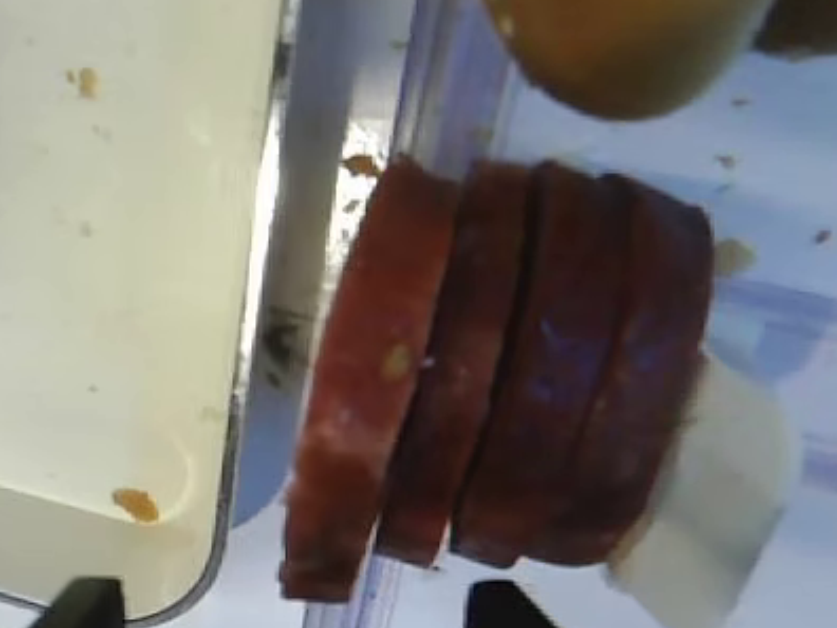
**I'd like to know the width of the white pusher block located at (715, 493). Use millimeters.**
~16mm

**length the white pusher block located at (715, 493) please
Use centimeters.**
~3.7cm

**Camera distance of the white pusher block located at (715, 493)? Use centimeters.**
~13.8cm

